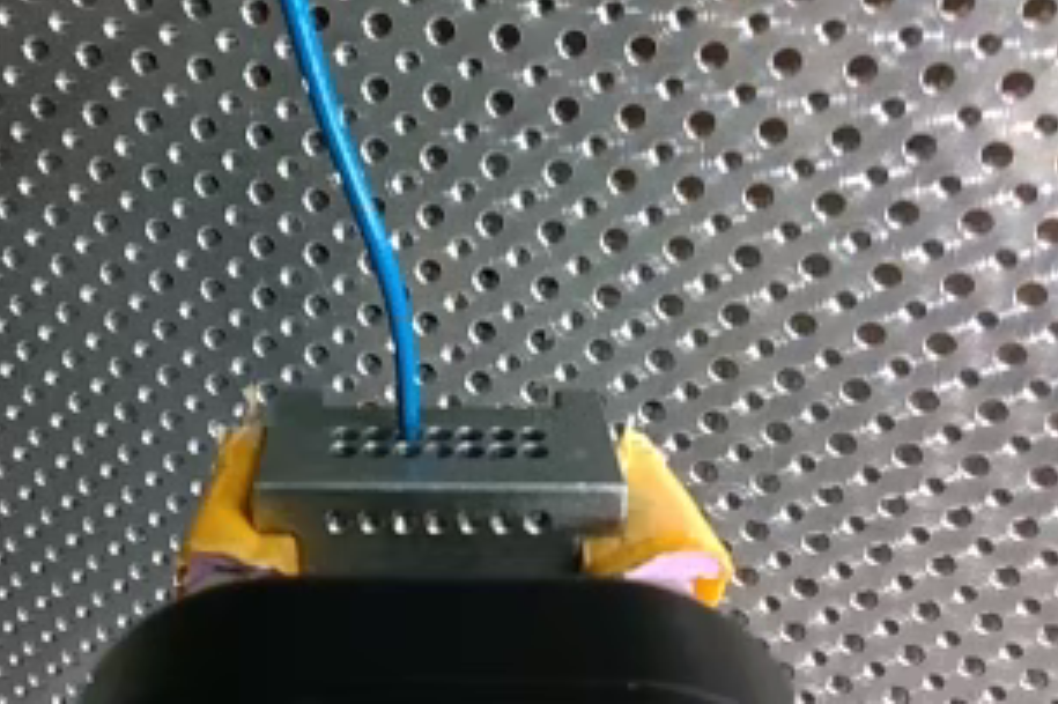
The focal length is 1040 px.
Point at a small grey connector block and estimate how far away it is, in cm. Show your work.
Location: (476, 501)
Endpoints: (258, 483), (622, 483)
Span in the image = 622 - 258 = 364 px
Real span ≈ 3.9 cm
Distance from the camera = focal length * real span / span in the image = 1040 * 3.9 / 364 = 11.1 cm
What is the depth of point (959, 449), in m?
0.331
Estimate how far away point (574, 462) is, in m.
0.116
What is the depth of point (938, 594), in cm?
35.5
